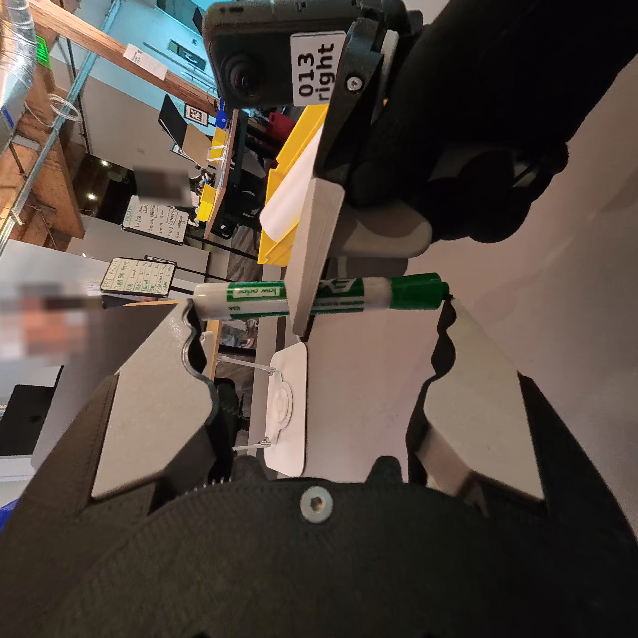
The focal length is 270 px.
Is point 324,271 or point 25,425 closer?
point 324,271

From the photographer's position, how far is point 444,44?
100 millimetres

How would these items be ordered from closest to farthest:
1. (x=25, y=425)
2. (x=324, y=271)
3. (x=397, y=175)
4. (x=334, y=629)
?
(x=334, y=629) < (x=397, y=175) < (x=324, y=271) < (x=25, y=425)

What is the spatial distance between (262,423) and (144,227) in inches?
61.32

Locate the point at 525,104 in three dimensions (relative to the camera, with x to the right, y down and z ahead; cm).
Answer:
(8.3, -8.6, 10.7)

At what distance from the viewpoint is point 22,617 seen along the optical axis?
40 millimetres

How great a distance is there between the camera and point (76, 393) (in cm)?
48.0

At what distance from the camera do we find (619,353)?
0.159m

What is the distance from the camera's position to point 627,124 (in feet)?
0.571

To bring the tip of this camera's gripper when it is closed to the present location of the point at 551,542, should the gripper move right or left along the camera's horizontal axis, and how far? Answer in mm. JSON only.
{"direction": "right", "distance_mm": 41}

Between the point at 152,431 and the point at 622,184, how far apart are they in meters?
0.281

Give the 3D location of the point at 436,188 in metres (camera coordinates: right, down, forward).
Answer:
(0.057, -0.063, 0.129)

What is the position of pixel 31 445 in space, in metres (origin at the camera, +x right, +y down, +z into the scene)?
(-1.362, 0.599, 1.269)

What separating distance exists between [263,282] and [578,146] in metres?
0.250

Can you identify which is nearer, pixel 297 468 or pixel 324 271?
pixel 324 271

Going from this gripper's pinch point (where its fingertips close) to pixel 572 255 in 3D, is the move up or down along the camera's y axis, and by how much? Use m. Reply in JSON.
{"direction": "up", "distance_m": 0.029}

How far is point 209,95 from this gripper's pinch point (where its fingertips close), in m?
4.834

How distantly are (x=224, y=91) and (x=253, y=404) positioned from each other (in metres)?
0.623

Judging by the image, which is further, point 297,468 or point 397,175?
point 297,468

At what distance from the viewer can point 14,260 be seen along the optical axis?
11.690 ft

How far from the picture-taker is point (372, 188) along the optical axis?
11.1 centimetres

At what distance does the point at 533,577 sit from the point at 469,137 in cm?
13.9

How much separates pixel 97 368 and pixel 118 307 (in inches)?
4.46

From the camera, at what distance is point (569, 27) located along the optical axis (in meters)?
0.096

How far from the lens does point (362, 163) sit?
110 millimetres

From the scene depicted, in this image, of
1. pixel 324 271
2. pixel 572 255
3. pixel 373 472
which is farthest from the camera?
pixel 572 255

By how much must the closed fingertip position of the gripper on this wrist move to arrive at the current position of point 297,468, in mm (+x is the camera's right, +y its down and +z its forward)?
(-34, 254, 277)
